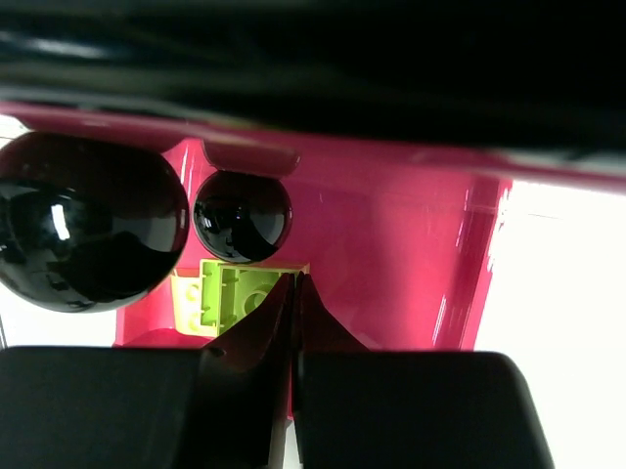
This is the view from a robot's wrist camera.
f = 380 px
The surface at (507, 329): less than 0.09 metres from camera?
Nope
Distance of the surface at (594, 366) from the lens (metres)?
~0.180 metres
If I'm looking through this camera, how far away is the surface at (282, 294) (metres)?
~0.119 metres
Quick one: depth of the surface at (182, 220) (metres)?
~0.066 metres
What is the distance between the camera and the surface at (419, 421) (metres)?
~0.030 metres
